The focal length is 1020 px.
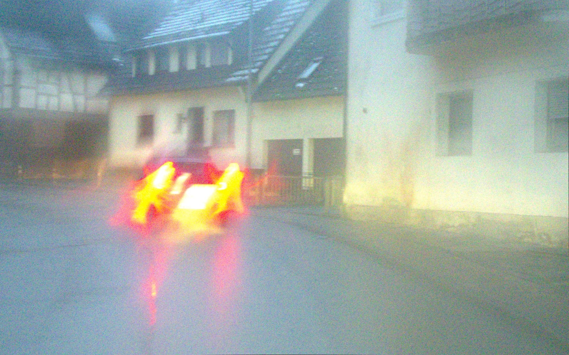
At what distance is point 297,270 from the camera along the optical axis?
43.0 ft

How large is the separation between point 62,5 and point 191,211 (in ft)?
96.6

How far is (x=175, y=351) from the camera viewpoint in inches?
310

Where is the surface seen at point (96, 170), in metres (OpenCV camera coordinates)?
(-8.29, -0.16, 45.13)

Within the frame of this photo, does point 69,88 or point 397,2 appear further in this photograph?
point 69,88

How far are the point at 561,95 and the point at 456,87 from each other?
277 centimetres

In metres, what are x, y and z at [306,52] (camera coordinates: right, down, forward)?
(0.85, -4.23, 35.66)

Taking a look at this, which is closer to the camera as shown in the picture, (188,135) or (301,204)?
(301,204)

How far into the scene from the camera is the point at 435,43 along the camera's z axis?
1837 centimetres

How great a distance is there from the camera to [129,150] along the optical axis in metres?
43.0

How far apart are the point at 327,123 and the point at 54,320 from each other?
2383 centimetres

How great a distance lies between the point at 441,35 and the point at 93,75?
1154 inches

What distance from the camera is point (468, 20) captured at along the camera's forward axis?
57.2ft

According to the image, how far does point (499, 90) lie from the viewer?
17.9 metres

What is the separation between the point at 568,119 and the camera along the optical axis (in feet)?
54.5

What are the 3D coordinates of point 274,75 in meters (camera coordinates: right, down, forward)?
(-0.27, -3.40, 35.20)

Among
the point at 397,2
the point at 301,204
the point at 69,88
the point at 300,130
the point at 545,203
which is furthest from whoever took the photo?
the point at 69,88

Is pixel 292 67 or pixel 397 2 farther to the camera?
pixel 292 67

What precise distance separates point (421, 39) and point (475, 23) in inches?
71.2

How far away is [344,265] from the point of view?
46.9 ft

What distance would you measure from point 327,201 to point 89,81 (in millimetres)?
18796

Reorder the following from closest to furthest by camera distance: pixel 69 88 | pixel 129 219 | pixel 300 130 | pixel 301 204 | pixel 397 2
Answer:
pixel 129 219 → pixel 397 2 → pixel 301 204 → pixel 300 130 → pixel 69 88

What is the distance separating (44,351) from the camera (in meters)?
7.78
